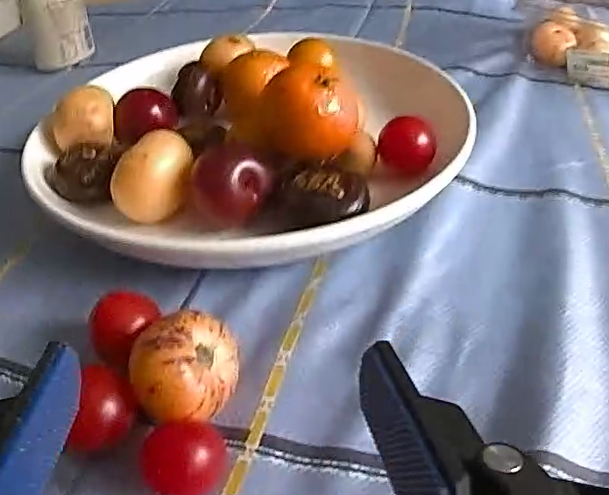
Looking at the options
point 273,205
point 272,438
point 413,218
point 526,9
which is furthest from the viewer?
point 526,9

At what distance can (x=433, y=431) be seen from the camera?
90 millimetres

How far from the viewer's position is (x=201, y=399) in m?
0.167

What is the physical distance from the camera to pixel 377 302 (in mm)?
223

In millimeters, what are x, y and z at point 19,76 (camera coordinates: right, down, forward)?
(-284, -173, 471)

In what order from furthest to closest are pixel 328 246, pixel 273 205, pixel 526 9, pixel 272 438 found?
pixel 526 9
pixel 273 205
pixel 328 246
pixel 272 438

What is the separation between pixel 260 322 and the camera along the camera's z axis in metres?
0.218

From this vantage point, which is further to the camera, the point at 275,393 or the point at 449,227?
the point at 449,227

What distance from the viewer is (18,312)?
0.226 m

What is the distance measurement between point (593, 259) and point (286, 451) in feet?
0.554

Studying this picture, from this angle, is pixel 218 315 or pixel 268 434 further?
pixel 218 315

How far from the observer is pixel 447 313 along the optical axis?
21.7 cm

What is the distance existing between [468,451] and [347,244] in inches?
5.57

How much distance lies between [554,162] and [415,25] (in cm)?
25.9

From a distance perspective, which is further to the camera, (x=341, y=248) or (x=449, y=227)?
(x=449, y=227)

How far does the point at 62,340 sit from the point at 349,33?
395 millimetres

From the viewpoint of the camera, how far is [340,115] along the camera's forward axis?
0.763 ft

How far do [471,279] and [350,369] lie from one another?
0.072 metres

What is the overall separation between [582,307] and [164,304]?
0.183m

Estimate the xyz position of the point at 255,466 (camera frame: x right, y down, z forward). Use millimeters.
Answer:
(-14, 73, 170)

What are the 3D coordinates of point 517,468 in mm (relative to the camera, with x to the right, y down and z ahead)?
(36, 36, 79)

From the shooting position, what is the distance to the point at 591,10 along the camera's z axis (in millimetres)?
405

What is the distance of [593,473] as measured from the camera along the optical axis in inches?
6.13
